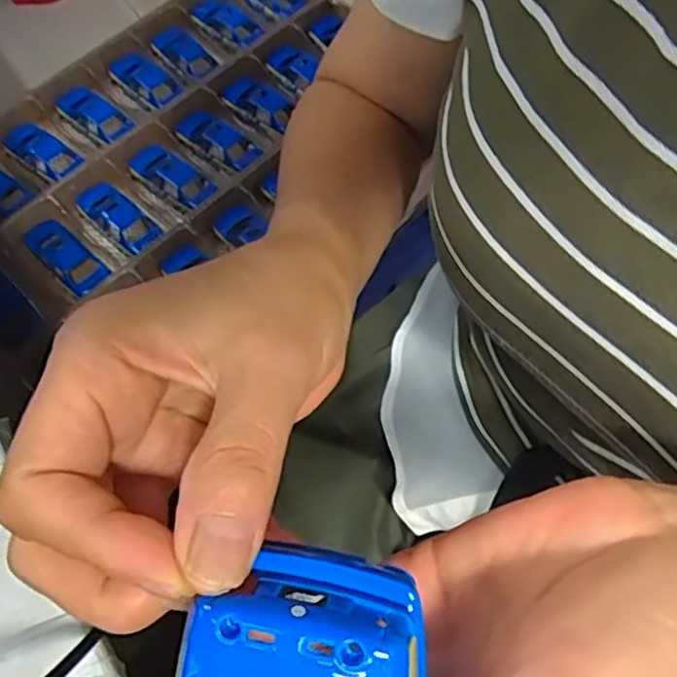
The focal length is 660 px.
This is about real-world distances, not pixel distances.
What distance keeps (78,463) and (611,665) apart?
4.60 inches

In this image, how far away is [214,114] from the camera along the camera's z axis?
2.787 ft

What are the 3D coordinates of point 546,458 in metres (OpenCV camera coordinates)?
(0.107, 0.062, 0.338)

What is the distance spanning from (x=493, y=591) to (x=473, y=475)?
20.8cm

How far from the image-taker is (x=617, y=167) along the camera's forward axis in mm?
196

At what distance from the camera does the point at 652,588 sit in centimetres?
13.7

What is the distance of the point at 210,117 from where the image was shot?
33.26 inches

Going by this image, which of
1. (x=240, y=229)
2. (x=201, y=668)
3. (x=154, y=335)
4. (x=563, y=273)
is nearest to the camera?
(x=201, y=668)

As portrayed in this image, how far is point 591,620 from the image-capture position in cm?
13.5

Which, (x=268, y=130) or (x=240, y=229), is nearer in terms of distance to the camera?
(x=240, y=229)

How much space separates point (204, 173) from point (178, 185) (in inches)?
1.43

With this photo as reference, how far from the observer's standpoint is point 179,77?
0.89m

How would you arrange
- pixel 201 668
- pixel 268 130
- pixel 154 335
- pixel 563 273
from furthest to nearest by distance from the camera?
pixel 268 130, pixel 563 273, pixel 154 335, pixel 201 668

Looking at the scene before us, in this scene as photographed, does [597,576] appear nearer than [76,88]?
Yes

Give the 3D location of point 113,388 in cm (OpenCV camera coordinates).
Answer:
(-5.2, 1.1, 15.1)

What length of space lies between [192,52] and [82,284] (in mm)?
378

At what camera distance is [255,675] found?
12.5cm

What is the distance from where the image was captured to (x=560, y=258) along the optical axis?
8.74 inches

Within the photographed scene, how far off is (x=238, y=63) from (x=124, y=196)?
25.4 cm

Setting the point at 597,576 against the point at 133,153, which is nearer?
the point at 597,576

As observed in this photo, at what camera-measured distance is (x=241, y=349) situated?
154 millimetres

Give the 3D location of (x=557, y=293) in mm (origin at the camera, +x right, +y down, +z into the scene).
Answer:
(75, -15, 224)

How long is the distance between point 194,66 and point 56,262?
13.23 inches
